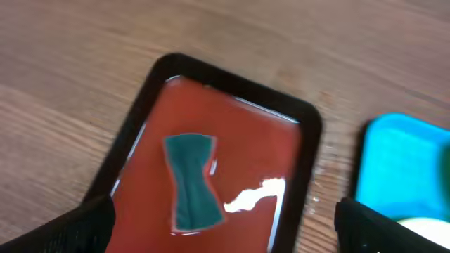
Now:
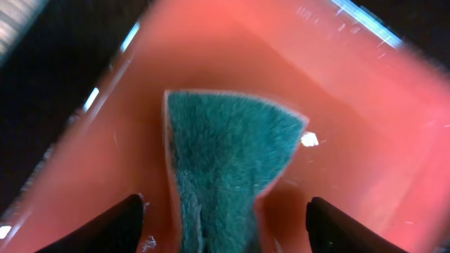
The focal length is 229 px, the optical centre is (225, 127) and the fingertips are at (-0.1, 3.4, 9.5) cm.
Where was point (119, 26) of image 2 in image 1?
[137, 129]
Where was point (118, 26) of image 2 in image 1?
[136, 129]
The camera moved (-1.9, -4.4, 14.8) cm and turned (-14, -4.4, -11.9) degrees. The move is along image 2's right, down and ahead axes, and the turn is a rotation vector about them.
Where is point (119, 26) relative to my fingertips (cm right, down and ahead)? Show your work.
In image 1: (137, 129)
Lens distortion: too large to triangulate
Estimated depth ≈ 9.0 cm
Right of the camera = (x − centre x) × depth / focal length = (119 − 225) × 9.0 / 229 = -4.2 cm
Down from the camera = (y − centre y) × depth / focal length = (26 − 127) × 9.0 / 229 = -4.0 cm
Offset = (right, down, depth) − fingertips = (-4.2, -4.0, 9.0) − (-0.1, 3.4, 9.5) = (-4.1, -7.4, -0.5) cm
Between the fingers? no
